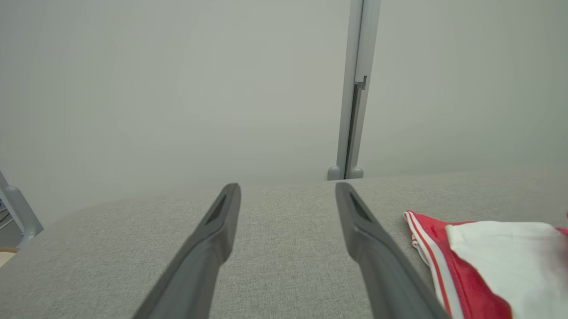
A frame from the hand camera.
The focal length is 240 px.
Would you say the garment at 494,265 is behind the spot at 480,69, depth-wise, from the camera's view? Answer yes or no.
No.
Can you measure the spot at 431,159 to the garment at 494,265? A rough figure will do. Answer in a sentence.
distance from the spot at 431,159 to the garment at 494,265 is roughly 0.63 m
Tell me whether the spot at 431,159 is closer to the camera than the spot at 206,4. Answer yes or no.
No.
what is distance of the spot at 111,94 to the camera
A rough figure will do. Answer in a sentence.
Judging by eye, the spot at 111,94 is 0.60 m from the camera.
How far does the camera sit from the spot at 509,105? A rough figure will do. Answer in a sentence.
The z-distance from the camera to the spot at 509,105 is 0.67 m.
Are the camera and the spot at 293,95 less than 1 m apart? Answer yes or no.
Yes.
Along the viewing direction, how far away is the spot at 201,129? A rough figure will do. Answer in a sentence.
The spot at 201,129 is at a depth of 0.65 m.
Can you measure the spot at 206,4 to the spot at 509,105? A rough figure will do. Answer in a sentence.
Measured in 3D, the distance from the spot at 206,4 to the spot at 509,105 is 0.86 m.
